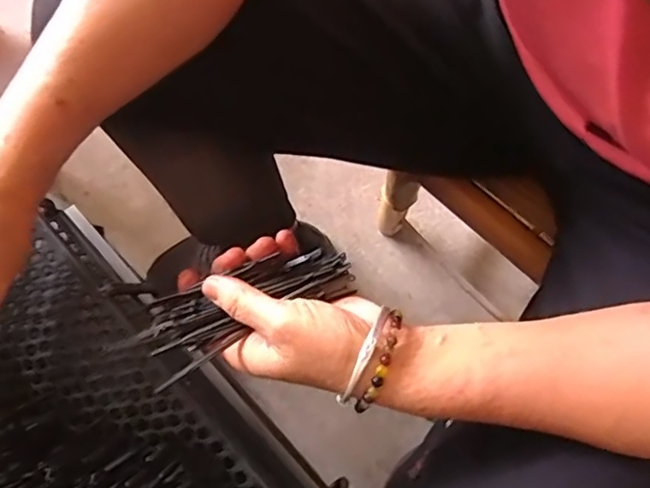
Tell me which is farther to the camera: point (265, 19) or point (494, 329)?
point (265, 19)

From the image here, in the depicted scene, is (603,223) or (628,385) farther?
(603,223)

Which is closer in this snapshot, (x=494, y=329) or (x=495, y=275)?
(x=494, y=329)

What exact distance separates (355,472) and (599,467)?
49.5 centimetres

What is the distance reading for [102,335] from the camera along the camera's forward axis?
1.205 feet

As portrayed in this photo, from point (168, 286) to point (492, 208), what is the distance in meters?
0.425

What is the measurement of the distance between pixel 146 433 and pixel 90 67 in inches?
8.78

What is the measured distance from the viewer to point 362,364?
11.86 inches

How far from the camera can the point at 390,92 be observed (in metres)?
0.455

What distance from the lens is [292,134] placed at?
0.477 m

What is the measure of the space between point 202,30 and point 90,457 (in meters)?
0.273

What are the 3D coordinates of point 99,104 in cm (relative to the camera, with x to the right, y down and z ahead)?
(-13.2, -8.1, 33.1)

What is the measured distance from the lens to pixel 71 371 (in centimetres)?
36.7

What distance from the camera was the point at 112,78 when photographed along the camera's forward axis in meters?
0.330

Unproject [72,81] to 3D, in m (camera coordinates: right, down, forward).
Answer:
(-0.141, -0.090, 0.316)

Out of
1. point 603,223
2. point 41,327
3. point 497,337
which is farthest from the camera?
point 603,223

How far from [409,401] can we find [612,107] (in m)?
0.189

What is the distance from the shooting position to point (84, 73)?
319 mm

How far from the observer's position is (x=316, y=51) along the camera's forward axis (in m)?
0.438

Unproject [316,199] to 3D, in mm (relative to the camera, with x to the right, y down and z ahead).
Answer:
(-13, -64, 825)

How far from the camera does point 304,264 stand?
347 millimetres

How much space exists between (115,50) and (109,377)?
0.661 feet

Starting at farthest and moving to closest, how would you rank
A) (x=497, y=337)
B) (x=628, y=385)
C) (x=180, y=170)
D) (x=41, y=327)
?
(x=180, y=170), (x=41, y=327), (x=497, y=337), (x=628, y=385)
